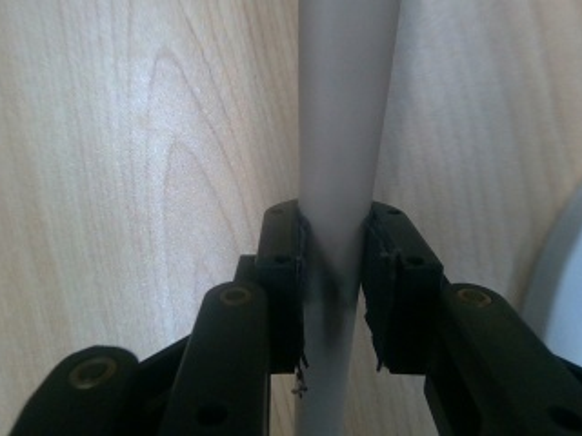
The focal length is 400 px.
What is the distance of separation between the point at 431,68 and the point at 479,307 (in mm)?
86

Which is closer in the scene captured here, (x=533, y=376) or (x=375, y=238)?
(x=533, y=376)

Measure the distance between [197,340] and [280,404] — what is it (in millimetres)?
67

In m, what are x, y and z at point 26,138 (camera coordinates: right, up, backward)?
(-0.084, 0.025, -0.124)

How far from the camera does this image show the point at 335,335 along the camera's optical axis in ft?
0.319

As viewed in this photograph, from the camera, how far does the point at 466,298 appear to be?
7.0 centimetres

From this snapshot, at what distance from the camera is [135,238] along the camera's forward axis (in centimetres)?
12.7

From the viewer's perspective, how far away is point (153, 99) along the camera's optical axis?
12.4 cm

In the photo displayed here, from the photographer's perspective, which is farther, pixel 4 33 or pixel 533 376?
pixel 4 33

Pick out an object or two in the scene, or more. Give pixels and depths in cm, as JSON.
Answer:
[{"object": "handle", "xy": [342, 137], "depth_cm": 7.8}]

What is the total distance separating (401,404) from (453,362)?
7.6 centimetres

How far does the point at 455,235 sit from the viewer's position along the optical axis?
12.9 centimetres

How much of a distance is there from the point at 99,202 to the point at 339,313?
8.4 cm

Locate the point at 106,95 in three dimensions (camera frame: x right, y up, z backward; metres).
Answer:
(-0.058, 0.039, -0.124)

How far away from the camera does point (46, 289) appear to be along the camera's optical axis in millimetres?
128

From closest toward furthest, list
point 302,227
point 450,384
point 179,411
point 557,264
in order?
1. point 179,411
2. point 450,384
3. point 302,227
4. point 557,264

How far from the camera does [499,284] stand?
130mm

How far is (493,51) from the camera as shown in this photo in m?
0.125
